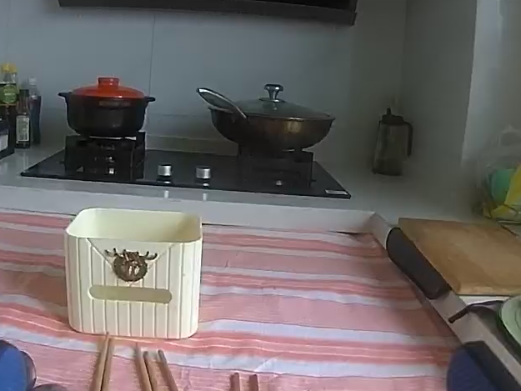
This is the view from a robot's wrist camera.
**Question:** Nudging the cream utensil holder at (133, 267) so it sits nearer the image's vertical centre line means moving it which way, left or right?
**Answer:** right

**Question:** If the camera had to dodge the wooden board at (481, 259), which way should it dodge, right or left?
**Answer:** left

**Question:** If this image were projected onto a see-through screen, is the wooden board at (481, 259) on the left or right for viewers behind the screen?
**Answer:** left

